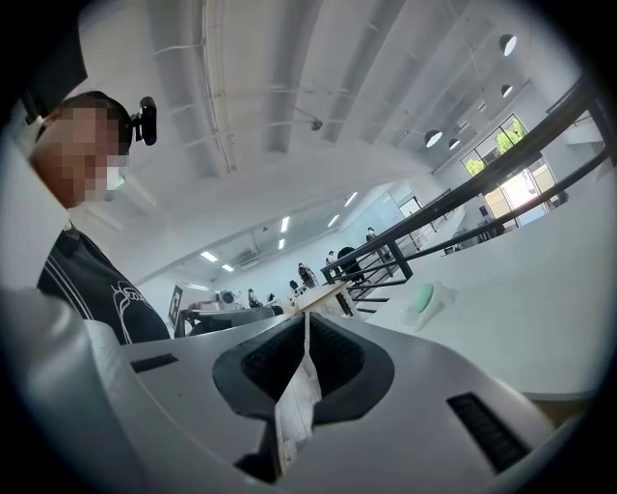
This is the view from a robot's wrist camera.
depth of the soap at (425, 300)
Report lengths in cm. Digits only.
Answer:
31.0
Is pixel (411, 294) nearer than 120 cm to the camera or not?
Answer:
yes
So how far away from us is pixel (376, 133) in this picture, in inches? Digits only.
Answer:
135.7
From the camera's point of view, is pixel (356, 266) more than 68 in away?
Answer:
yes
